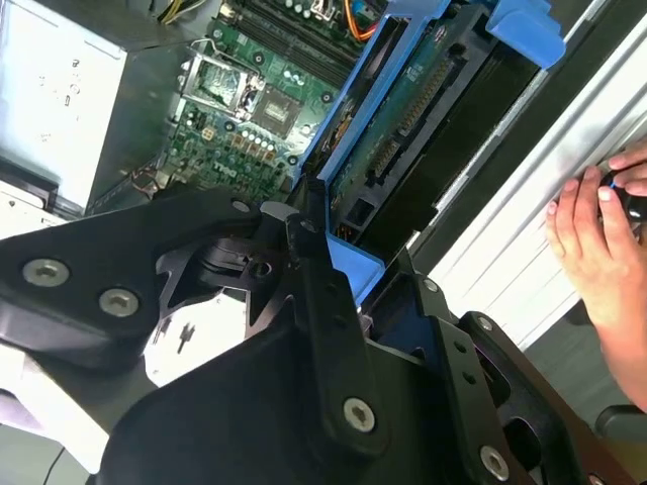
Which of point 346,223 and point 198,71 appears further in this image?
point 198,71

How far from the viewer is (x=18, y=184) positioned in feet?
0.98

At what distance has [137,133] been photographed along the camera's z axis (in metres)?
0.35

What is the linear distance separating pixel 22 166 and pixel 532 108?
0.36 meters

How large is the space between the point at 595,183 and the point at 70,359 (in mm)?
493

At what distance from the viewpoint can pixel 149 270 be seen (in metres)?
0.07

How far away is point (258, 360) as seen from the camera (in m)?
0.07

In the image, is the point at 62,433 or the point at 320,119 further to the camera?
the point at 320,119

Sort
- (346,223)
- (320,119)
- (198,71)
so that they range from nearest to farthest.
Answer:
(346,223)
(198,71)
(320,119)

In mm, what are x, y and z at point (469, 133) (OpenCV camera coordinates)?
(43, -31, 116)

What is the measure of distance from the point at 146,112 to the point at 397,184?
0.29 metres

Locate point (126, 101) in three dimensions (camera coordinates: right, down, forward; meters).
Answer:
(-0.143, -0.103, 0.293)

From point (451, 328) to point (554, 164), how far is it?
423mm

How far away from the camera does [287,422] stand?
64mm

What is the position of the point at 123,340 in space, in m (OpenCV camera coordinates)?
(-0.031, 0.016, 0.062)

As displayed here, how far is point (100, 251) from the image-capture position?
7.4 cm

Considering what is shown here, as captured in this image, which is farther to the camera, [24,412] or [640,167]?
[640,167]

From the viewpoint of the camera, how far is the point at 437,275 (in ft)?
1.70

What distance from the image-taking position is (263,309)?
0.351 ft

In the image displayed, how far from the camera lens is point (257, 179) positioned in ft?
1.47

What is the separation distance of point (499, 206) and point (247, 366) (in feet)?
1.51

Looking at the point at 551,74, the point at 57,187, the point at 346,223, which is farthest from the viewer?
the point at 57,187

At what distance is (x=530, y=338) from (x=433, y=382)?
1.831 ft
